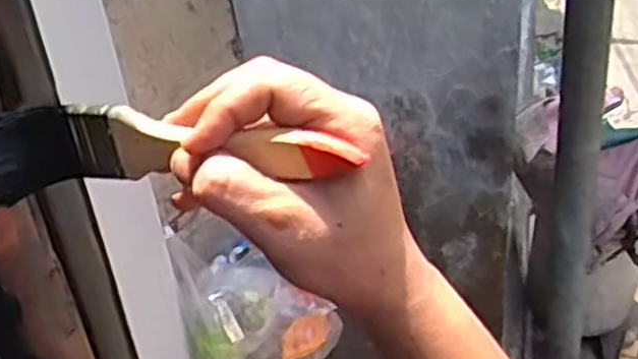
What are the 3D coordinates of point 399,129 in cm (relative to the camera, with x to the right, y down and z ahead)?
(13.3, -8.2, 129.7)

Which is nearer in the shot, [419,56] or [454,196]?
[419,56]

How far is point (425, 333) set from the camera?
1.081 feet

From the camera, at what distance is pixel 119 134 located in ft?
1.102

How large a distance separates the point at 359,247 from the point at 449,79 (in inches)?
37.31

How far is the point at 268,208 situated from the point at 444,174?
1.040m

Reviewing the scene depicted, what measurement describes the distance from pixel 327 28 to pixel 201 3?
0.195 metres

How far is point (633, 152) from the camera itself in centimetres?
160.7

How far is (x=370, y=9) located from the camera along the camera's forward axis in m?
1.171

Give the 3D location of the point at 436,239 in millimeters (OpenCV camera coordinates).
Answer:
(217, 111, 1455)

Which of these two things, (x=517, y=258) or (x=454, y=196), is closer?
(x=454, y=196)

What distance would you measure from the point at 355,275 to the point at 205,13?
86.5 centimetres

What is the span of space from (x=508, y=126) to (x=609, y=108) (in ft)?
1.488

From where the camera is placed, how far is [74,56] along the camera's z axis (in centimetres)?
83.3

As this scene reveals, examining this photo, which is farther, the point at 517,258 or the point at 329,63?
the point at 517,258

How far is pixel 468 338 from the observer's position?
33.4cm

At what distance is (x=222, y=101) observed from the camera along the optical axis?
309 millimetres

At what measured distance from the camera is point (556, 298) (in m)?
1.864

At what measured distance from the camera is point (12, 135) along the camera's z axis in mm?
345

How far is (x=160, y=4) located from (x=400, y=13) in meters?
0.359

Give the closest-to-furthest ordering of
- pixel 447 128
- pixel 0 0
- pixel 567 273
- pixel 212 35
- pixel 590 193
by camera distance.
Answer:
pixel 0 0 → pixel 212 35 → pixel 447 128 → pixel 590 193 → pixel 567 273

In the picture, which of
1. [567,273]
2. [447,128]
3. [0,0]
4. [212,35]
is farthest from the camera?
[567,273]

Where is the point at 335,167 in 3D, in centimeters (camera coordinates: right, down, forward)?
(0.6, -0.5, 31.0)
